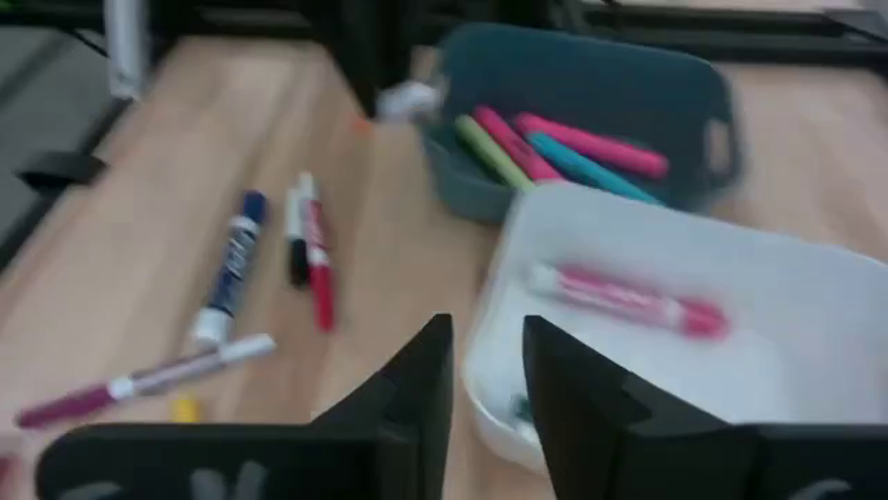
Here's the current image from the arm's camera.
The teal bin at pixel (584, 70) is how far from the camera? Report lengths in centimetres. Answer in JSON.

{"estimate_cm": 35}

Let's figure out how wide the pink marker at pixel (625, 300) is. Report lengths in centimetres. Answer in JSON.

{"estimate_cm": 2}

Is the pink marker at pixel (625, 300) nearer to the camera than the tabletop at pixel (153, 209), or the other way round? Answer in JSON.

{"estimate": "pink marker"}

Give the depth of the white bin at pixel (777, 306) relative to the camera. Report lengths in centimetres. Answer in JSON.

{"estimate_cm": 26}

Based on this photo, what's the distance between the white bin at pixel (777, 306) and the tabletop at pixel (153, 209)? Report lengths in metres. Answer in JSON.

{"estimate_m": 0.43}

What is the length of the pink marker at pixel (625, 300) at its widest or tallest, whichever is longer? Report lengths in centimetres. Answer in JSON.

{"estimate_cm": 12}

